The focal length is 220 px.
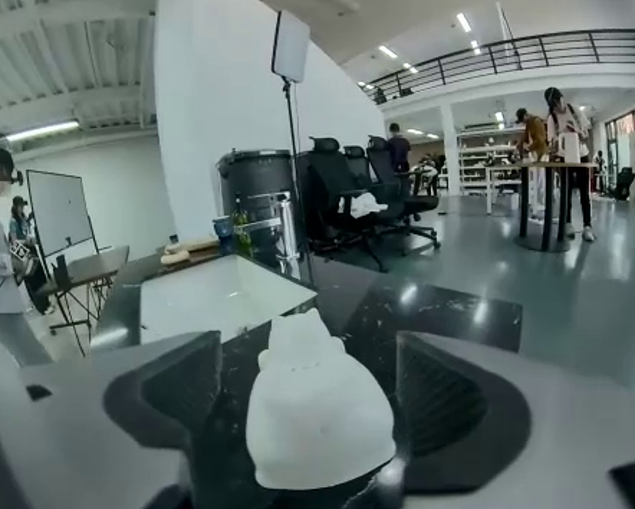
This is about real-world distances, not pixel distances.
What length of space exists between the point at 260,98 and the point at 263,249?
1928mm

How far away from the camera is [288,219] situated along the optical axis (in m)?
0.555

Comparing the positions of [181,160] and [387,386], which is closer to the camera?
[387,386]

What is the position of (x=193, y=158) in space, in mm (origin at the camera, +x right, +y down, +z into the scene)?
(-751, -568, 1106)

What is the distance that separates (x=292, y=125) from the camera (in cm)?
124.3

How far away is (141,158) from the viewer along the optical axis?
3.241 m

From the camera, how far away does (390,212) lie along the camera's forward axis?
1.684 metres

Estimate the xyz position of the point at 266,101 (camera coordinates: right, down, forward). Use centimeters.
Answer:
(-50.4, -155.7, 184.7)

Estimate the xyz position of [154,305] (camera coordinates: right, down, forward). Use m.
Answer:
(-0.351, 0.121, 0.399)

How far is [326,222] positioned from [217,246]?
1293 millimetres

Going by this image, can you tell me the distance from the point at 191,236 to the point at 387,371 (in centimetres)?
131.2

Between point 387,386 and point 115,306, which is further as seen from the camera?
point 115,306

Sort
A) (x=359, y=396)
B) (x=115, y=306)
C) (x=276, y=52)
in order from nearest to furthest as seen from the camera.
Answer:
(x=359, y=396) → (x=115, y=306) → (x=276, y=52)

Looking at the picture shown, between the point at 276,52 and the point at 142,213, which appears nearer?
the point at 276,52

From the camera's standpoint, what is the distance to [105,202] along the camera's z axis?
9.483 ft

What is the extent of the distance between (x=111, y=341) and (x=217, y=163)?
1.623 m

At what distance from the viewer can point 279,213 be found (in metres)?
0.547

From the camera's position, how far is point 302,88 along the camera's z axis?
7.614 ft

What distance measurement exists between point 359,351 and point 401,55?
6.992 metres

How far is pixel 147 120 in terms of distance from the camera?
2.833 m

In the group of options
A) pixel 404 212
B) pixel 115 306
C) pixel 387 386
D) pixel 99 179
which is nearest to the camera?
pixel 387 386

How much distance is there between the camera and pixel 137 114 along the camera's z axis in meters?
2.716

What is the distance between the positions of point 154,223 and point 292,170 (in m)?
3.542
